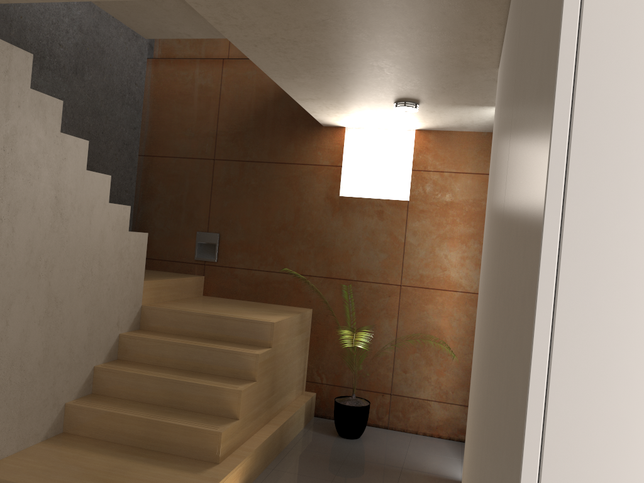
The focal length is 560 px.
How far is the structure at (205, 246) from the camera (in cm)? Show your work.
Opposite edges: (208, 232), (205, 261)
True size ≈ 26.6 cm
Apparent size = √((208 - 205)² + (261 - 232)²) = 29 px
Depth = focal length · true size / apparent size = 560 · 26.6 / 29 = 513.7 cm
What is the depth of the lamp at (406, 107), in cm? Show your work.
Opposite edges: (394, 105), (418, 107)
True size ≈ 17.5 cm
Apparent size = √((418 - 394)² + (107 - 105)²) = 24 px
Depth = focal length · true size / apparent size = 560 · 17.5 / 24 = 408.3 cm
